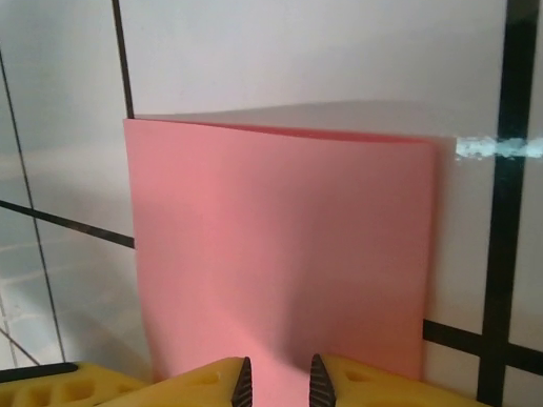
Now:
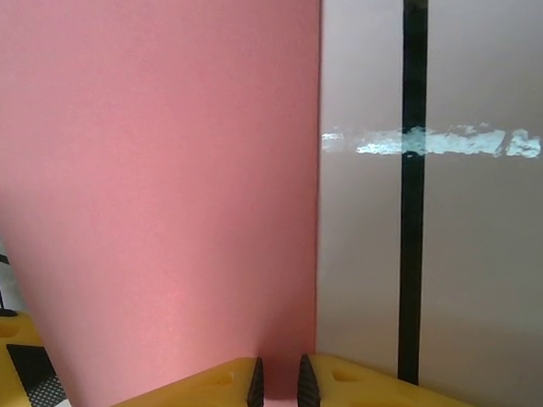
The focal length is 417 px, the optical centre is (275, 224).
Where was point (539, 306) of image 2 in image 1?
out of view
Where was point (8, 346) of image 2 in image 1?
out of view
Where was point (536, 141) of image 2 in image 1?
out of view
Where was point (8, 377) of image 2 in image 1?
out of view
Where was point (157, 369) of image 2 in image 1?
out of view
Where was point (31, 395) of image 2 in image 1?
out of view
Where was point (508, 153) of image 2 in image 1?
out of view
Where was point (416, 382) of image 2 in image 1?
on the gripper
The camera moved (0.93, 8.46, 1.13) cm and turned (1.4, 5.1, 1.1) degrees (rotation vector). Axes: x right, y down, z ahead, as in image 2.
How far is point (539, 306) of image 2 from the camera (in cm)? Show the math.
In image 1: out of view, so can't triangulate
Depth by eye ≈ 6.3 cm
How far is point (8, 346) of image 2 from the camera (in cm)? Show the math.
In image 1: out of view, so can't triangulate
Depth by eye ≈ 14.1 cm
